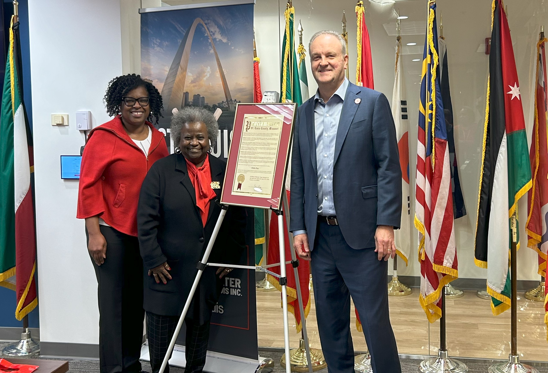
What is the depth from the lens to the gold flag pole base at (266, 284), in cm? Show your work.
Edge pixels: (256, 287), (275, 287)
Real size across the view ≈ 12.9 cm
Size in the image = 275 - 256 = 19 px
Focal length ≈ 460 px
Distance = focal length · real size / size in the image = 460 · 12.9 / 19 = 312.3 cm
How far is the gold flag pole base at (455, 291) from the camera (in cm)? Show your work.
Edge pixels: (444, 292), (463, 292)
Real size across the view ≈ 11.8 cm
Size in the image = 463 - 444 = 19 px
Distance = focal length · real size / size in the image = 460 · 11.8 / 19 = 285.7 cm
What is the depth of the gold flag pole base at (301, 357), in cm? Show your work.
Edge pixels: (279, 362), (325, 362)
Real size across the view ≈ 28.6 cm
Size in the image = 325 - 279 = 46 px
Distance = focal length · real size / size in the image = 460 · 28.6 / 46 = 286.0 cm
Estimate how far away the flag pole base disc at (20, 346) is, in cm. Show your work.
Edge pixels: (2, 350), (39, 350)
Real size across the view ≈ 26.1 cm
Size in the image = 39 - 2 = 37 px
Distance = focal length · real size / size in the image = 460 · 26.1 / 37 = 324.5 cm
